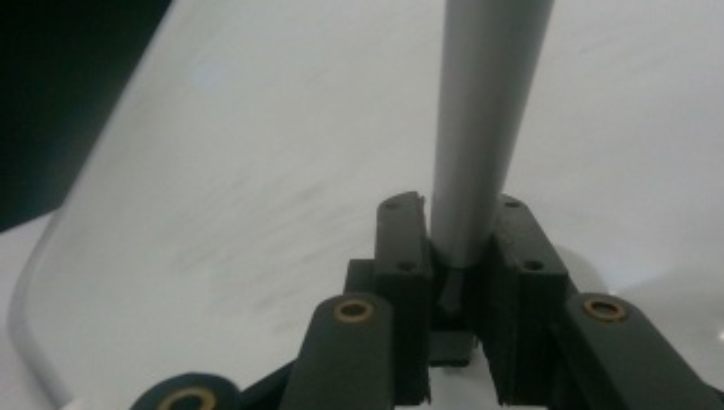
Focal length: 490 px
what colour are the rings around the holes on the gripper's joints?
brassy gold
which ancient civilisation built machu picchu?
the inca
depth of the spot at pixel x=555, y=390
The camera is 73 mm from the spot at pixel x=555, y=390.
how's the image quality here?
a bit dim, soft and grainy
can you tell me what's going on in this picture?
a dark robot gripper has its jaws on either side of a smooth grey rod or tube, above a plain white surface.
The spot at pixel x=310, y=307 further away than the board at x=267, y=163?
No
